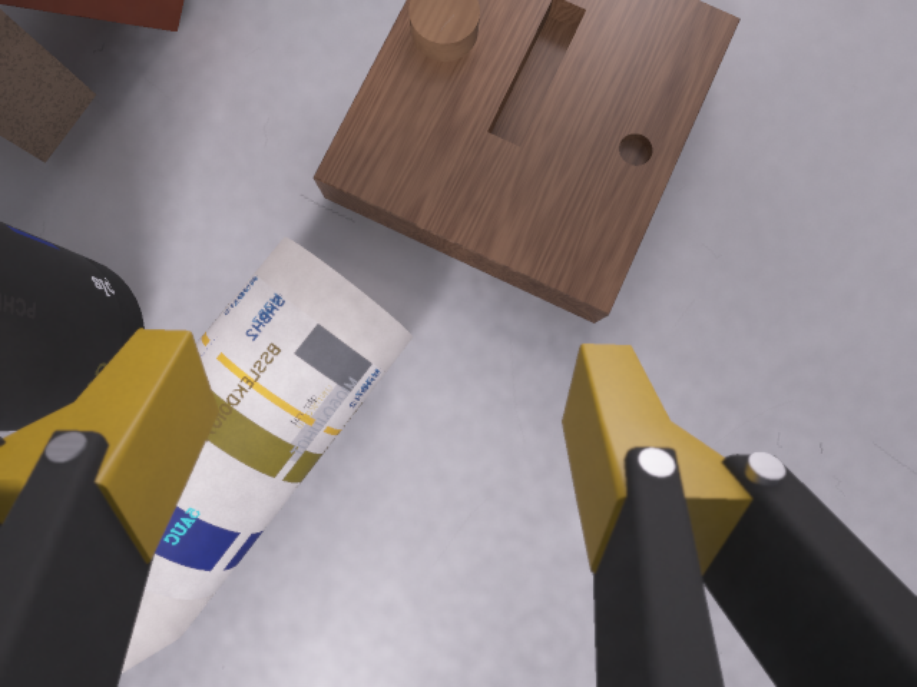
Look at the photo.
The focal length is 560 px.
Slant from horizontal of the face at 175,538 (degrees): 26 degrees
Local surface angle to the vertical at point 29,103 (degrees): 0 degrees
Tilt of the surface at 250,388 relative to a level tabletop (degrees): 5 degrees
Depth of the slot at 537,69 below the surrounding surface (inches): 0.4 inches
